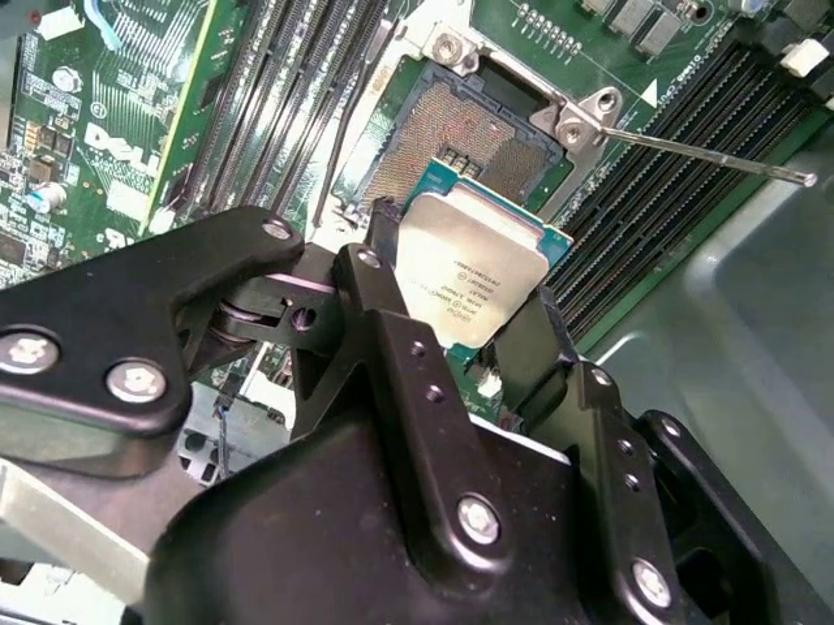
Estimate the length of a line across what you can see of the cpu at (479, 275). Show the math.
Physical size ~ 4.3 cm
Endpoints: (399, 227), (524, 302)
Size in the image = sqrt((524 - 399)**2 + (302 - 227)**2) = 146 px
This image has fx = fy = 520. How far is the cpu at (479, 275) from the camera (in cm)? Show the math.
Distance = focal length * physical size / size in the image = 520 * 4.3 / 146 = 15.3 cm
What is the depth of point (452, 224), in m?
0.14
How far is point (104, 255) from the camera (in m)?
0.08
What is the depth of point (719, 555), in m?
0.09
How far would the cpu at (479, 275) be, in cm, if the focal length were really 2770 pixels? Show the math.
Distance = focal length * physical size / size in the image = 2770 * 4.3 / 146 = 81.6 cm
